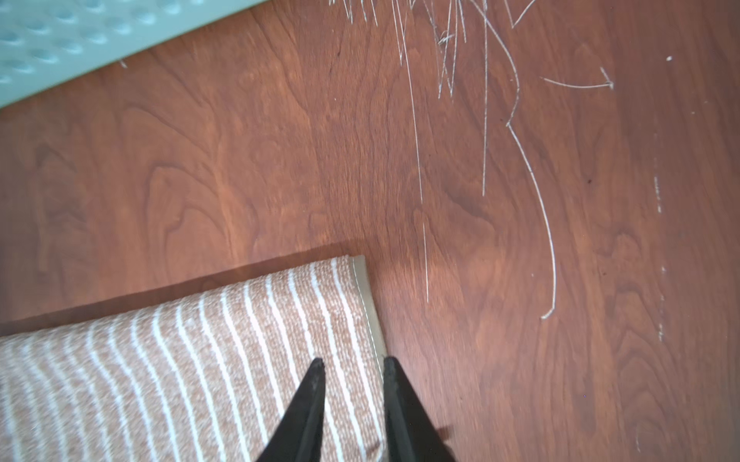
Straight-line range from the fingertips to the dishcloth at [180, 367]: 5 in.
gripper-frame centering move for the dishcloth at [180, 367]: 4 in left; 2 in down.
